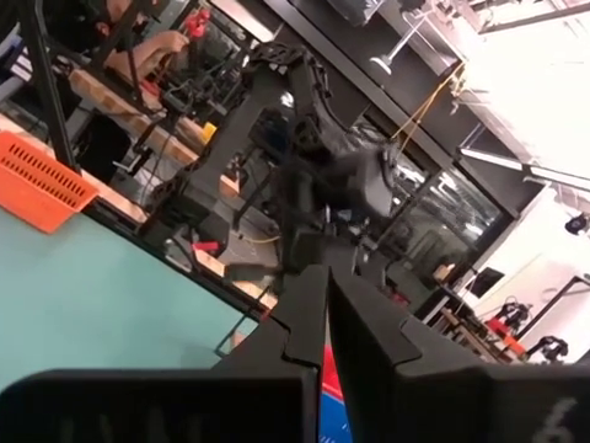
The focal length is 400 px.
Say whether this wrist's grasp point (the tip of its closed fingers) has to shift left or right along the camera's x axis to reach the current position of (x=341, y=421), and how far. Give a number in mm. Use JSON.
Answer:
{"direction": "right", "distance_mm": 42}

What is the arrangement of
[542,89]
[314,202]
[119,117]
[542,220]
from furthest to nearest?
1. [542,220]
2. [542,89]
3. [119,117]
4. [314,202]

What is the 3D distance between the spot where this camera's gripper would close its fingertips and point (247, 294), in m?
0.666

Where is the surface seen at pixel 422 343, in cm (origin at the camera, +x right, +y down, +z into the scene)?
(2.0, 1.9, 6.5)

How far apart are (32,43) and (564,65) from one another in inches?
121.05

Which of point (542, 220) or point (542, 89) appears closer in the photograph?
point (542, 89)

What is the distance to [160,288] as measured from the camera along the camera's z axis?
606 mm

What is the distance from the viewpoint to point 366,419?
7.4 centimetres

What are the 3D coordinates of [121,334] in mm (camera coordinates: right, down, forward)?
(-200, 129, 465)

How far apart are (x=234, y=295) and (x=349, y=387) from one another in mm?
653

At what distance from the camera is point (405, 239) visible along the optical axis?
3880 millimetres

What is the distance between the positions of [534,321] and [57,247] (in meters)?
3.226

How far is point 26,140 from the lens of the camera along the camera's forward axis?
0.573 meters

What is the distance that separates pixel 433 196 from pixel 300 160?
3.618m

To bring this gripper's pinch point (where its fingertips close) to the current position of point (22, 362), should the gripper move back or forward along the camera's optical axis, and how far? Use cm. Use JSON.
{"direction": "forward", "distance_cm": 23.9}

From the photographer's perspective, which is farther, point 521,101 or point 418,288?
point 418,288

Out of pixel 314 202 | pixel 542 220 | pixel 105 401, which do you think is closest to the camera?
pixel 105 401

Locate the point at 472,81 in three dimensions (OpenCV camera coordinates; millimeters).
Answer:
(1528, -1203, 3454)

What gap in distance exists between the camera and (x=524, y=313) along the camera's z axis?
3.034 metres

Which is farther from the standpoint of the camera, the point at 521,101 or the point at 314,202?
the point at 521,101

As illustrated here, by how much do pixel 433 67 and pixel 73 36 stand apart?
2900 millimetres

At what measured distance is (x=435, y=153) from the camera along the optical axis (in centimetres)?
372.6

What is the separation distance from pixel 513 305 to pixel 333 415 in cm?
318.5

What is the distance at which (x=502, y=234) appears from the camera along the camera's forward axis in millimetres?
3747

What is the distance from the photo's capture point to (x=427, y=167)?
12.469 ft

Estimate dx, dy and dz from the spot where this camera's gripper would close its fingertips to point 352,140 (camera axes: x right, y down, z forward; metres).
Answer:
(0.057, -0.113, 0.372)

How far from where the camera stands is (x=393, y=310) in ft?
0.255
